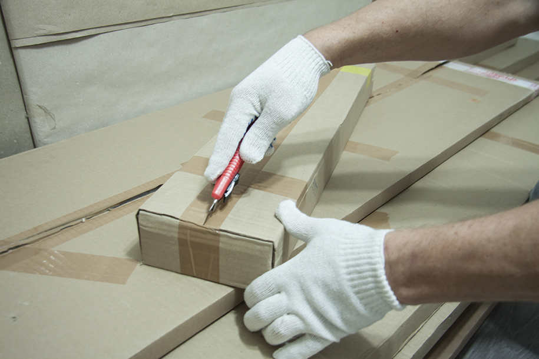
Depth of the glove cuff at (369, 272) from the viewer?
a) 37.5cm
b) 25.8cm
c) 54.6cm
c
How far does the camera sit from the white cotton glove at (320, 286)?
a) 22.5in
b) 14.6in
a
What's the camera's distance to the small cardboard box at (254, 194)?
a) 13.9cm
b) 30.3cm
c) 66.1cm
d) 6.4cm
c
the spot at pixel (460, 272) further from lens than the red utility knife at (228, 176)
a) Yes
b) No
b
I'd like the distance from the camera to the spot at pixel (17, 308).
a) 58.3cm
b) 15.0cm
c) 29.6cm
a
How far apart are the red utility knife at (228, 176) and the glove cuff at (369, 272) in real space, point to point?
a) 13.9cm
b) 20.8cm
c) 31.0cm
b
